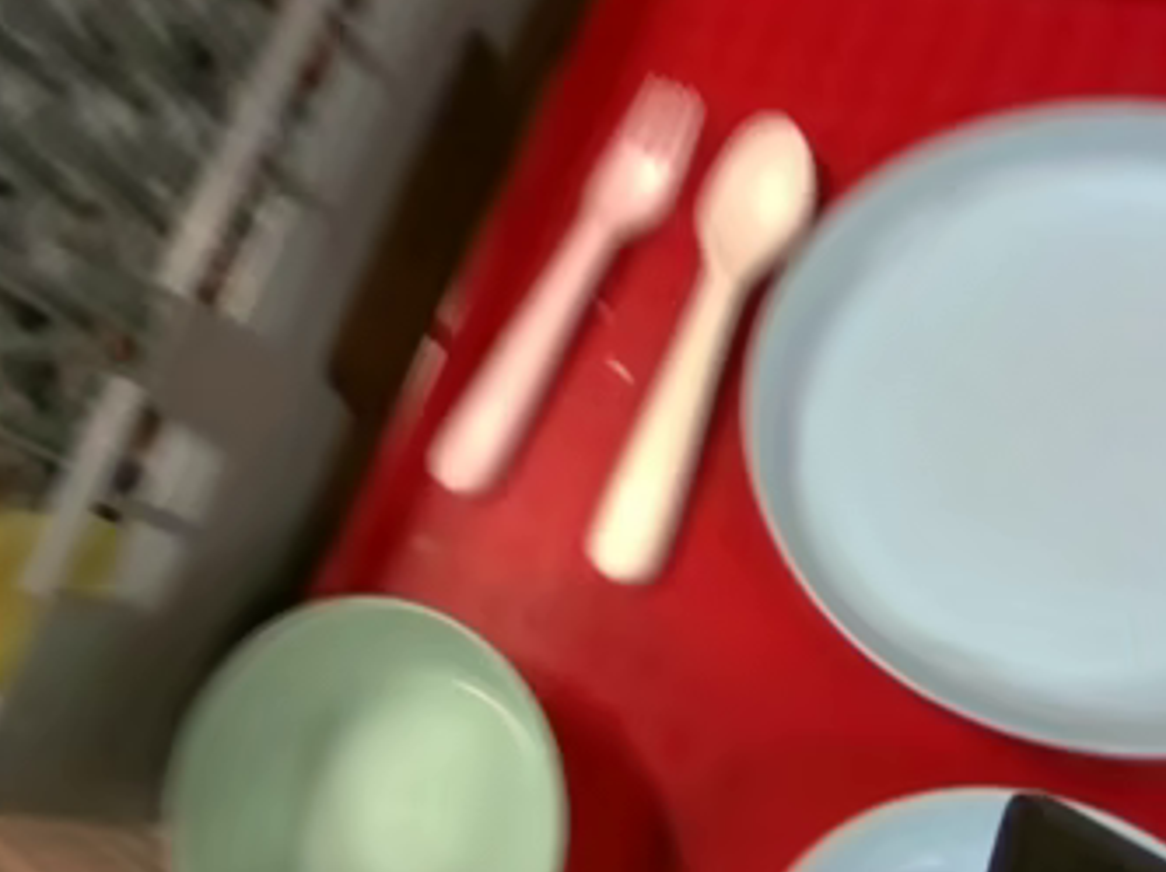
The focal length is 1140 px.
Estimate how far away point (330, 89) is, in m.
0.373
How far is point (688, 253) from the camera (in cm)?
38.5
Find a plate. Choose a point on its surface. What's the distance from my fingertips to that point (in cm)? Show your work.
Where the fingertips would meet: at (438, 844), depth ≈ 9.5 cm
Plate: at (1139, 393), depth ≈ 31.9 cm
Ahead = object depth - fingertip depth = 31.9 - 9.5 = 22.4 cm
Right of the fingertips ≈ 19.8 cm
Down from the fingertips ≈ -4.4 cm
Distance = sqrt(ahead^2 + right^2 + down^2) = sqrt(22.4^2 + 19.8^2 + (-4.4)^2) = 30.2 cm
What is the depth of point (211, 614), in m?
0.380
